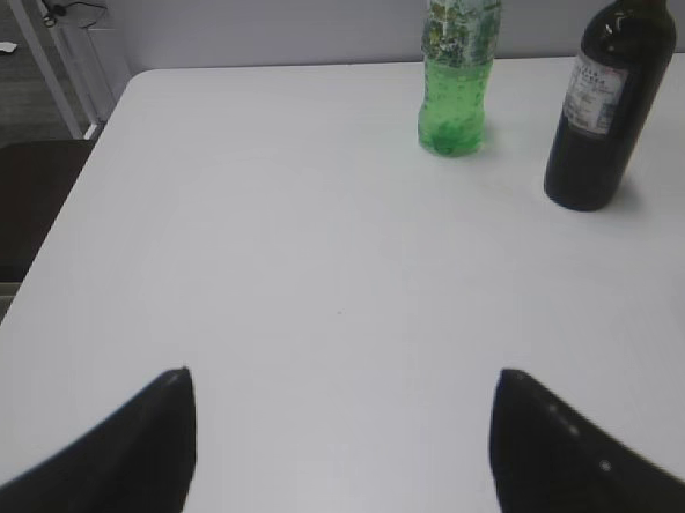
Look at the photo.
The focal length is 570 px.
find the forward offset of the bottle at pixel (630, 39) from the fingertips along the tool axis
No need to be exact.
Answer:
Along the gripper's pointing direction, the bottle at pixel (630, 39) lies ahead of the fingertips by 30 cm.
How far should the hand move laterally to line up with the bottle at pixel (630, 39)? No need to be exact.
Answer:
The side-to-side move that centers the gripper on the bottle at pixel (630, 39) is 19 cm right.
